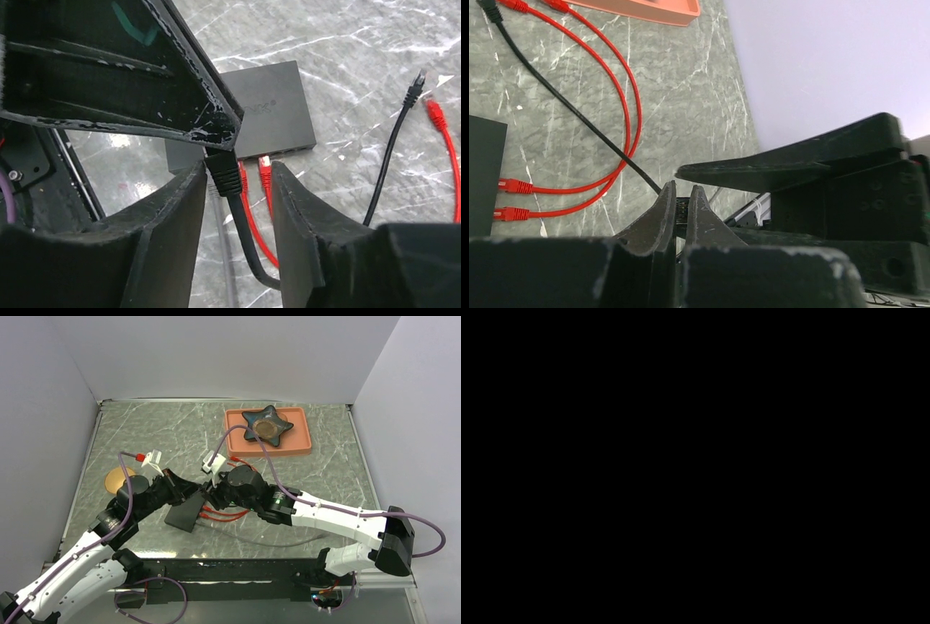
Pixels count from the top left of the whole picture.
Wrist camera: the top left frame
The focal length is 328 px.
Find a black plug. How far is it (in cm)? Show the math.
Location: (222, 171)
Edges: (211, 174), (238, 167)
Apparent size = sqrt((238 - 211)^2 + (174 - 167)^2) = 28 px
Actual size ≈ 1.2 cm
Depth = focal length * actual size / apparent size = 328 * 1.2 / 28 = 14.1 cm
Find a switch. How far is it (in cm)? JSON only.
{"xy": [263, 105], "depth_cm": 35.6}
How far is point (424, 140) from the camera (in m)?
0.37
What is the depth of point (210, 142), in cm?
12.8
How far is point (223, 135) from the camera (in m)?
0.13
